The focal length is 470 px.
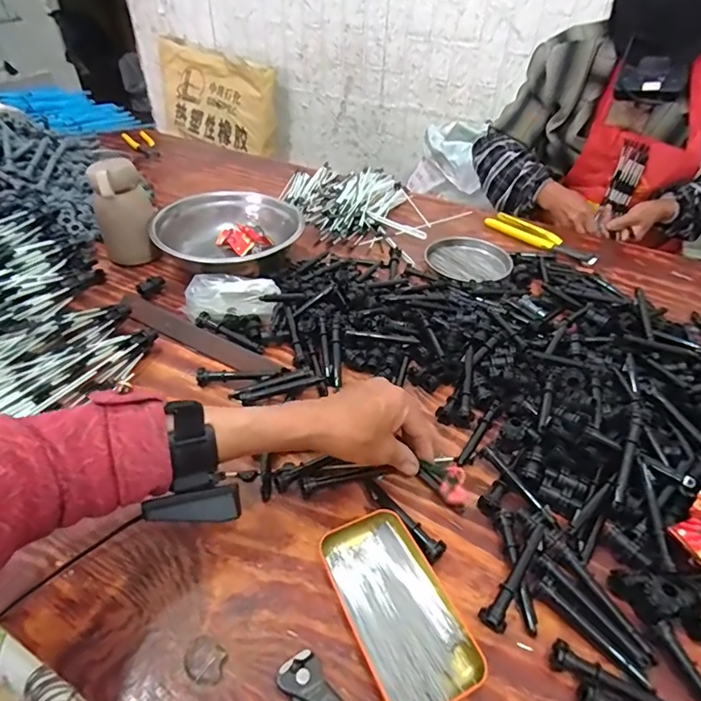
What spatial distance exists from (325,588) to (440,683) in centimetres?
10.8

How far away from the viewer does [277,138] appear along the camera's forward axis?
2188mm

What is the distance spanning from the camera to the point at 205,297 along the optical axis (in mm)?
626

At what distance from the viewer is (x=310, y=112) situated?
202.0 cm

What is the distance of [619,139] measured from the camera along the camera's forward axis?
1.051 meters

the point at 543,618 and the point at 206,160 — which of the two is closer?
the point at 543,618

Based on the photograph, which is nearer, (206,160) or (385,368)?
(385,368)

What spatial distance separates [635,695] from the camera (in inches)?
12.52

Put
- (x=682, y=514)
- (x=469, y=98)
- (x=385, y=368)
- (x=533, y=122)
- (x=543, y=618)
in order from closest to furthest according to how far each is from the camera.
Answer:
(x=543, y=618)
(x=682, y=514)
(x=385, y=368)
(x=533, y=122)
(x=469, y=98)

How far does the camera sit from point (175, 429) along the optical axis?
1.120 ft

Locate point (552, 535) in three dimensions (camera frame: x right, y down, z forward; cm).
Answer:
(17.2, 15.8, 39.9)

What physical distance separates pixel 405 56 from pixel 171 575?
184.9 cm

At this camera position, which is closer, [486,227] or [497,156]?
[486,227]

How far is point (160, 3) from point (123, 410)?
241.7 centimetres

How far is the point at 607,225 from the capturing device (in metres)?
1.038

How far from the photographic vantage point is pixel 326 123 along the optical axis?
2012mm

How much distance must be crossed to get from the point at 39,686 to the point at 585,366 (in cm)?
58.9

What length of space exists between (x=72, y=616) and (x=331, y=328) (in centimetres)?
37.5

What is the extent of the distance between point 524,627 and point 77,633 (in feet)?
1.128

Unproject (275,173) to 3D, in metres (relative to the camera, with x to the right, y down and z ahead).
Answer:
(-0.183, -0.433, 1.155)

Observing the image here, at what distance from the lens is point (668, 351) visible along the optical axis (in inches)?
22.24

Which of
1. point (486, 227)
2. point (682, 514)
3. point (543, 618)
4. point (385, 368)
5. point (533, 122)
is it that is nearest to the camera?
point (543, 618)

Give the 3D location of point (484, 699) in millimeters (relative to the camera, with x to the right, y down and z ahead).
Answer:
(95, 247, 329)
